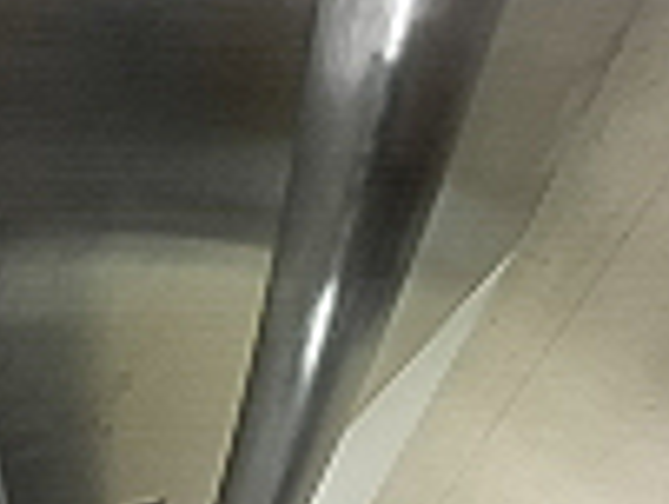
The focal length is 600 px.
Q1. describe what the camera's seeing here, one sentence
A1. A blurry close-up of a shiny metal bar crossing the view at a slant, with a dark and tan reflective-looking surface on the left and beige surfaces with thin seam lines on the right.

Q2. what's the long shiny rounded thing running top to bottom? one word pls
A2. Bar

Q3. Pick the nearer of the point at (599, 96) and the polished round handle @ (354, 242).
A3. It looks like the polished round handle @ (354, 242) is nearer.

